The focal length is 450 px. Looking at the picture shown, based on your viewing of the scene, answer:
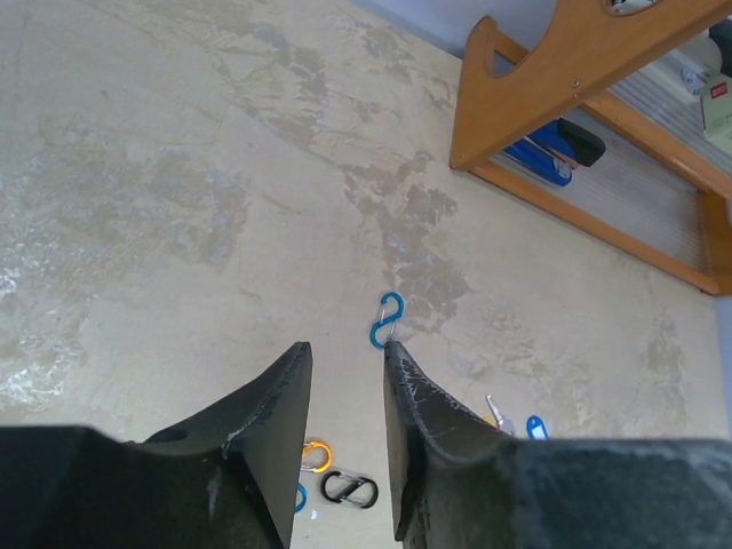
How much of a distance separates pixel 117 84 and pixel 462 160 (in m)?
0.30

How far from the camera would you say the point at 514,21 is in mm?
494

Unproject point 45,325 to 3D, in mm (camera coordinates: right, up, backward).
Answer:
(-205, -30, -276)

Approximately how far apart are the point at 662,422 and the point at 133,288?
0.62 m

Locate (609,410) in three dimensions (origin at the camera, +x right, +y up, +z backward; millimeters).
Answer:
(277, -153, -514)

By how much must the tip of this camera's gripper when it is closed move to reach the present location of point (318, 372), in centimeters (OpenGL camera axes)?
(-3.4, -5.0, -20.8)

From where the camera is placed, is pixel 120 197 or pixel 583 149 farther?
pixel 583 149

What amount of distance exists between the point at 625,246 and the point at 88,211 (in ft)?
1.89

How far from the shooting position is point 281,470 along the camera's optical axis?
91 millimetres

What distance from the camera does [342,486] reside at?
13.63 inches

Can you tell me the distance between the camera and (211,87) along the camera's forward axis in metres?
0.36

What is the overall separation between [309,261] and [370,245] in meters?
0.06

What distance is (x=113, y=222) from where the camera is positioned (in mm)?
306

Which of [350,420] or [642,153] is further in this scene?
[642,153]

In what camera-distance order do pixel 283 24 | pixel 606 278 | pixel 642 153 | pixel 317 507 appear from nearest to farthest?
pixel 317 507
pixel 283 24
pixel 606 278
pixel 642 153

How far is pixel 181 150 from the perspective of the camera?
0.34m

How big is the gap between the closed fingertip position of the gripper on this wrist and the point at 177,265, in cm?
22.0

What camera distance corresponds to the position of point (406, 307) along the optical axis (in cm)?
40.7

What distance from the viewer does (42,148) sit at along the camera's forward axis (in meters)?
0.29

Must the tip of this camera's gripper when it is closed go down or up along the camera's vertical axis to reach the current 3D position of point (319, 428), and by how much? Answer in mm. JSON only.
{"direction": "down", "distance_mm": 93}

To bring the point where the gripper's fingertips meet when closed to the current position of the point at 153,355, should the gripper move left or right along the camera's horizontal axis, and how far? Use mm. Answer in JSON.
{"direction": "left", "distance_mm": 141}

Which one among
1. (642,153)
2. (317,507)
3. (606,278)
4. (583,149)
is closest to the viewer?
(317,507)

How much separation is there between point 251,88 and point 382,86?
5.35 inches

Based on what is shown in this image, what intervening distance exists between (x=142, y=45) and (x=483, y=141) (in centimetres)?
29.8

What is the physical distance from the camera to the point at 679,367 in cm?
59.7

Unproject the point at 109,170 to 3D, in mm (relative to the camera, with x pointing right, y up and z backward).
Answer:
(-185, 76, -310)

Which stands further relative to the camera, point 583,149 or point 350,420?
point 583,149
